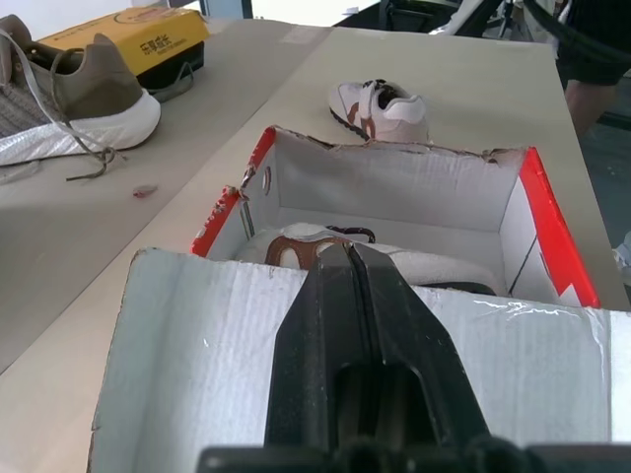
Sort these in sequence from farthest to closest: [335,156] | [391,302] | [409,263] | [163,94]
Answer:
[163,94], [335,156], [409,263], [391,302]

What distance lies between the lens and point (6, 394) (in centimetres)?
21.3

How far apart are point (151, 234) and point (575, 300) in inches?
11.18

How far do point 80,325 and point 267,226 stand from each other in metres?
0.140

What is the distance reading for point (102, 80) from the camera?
1.172 feet

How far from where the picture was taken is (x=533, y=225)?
237 mm

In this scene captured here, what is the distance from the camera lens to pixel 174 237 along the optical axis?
30.5 centimetres

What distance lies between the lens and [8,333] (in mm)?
242

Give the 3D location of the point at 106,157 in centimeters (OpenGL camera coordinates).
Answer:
(-21.0, 8.1, -38.6)

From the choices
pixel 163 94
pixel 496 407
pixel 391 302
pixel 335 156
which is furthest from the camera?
pixel 163 94

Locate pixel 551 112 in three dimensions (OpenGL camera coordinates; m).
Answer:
(0.285, 0.151, -0.465)

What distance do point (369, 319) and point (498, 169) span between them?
25.6cm

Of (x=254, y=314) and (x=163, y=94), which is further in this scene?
(x=163, y=94)

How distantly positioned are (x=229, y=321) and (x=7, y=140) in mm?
387

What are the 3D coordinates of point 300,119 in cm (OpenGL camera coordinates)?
(-1.9, 13.5, -44.6)

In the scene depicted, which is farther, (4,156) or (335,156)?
(4,156)

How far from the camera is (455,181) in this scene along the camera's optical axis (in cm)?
29.6

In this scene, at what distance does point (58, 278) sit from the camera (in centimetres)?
27.6

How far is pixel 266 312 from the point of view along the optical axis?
0.366ft

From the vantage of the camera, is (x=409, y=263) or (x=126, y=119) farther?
(x=126, y=119)

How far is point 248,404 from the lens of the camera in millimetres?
110

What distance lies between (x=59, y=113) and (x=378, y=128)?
0.302m

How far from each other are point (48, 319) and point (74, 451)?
9.8 cm
